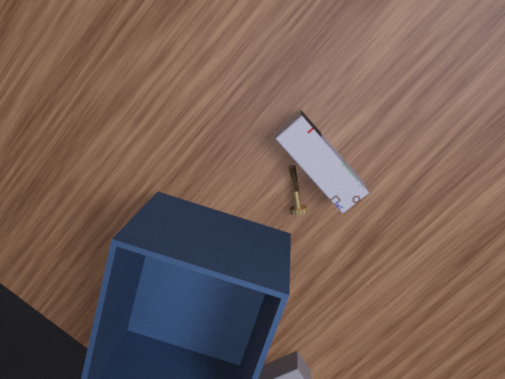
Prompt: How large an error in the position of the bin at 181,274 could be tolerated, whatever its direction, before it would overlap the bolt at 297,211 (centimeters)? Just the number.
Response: 2

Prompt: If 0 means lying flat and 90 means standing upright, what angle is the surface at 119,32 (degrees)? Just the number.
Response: 0

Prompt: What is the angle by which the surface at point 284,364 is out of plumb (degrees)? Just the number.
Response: 0

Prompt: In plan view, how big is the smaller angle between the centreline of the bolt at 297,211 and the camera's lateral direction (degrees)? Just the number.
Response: 81

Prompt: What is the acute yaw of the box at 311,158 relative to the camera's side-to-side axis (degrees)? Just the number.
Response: 48

